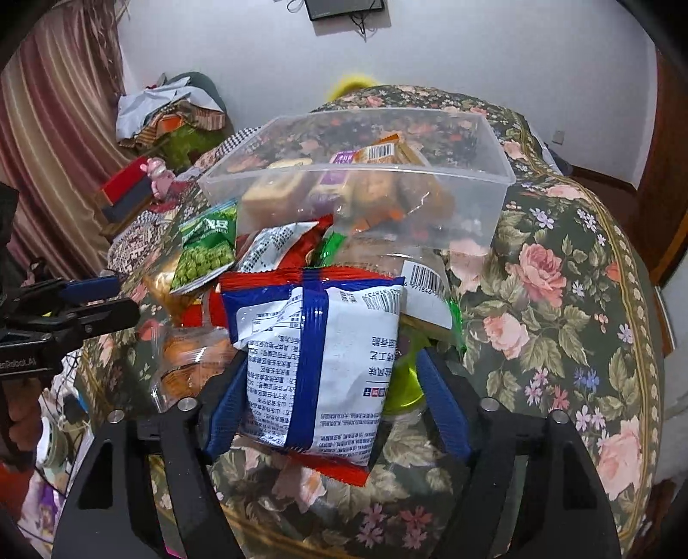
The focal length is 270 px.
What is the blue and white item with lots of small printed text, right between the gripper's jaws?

It is a sealed packet, seen from its printed back side.

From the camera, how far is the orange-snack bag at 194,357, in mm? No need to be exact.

128 mm

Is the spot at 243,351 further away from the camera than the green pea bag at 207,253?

no

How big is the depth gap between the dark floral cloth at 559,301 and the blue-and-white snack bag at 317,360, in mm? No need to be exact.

54 mm

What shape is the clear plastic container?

The clear container is a rectangular box.

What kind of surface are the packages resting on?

A dark cloth with a floral print

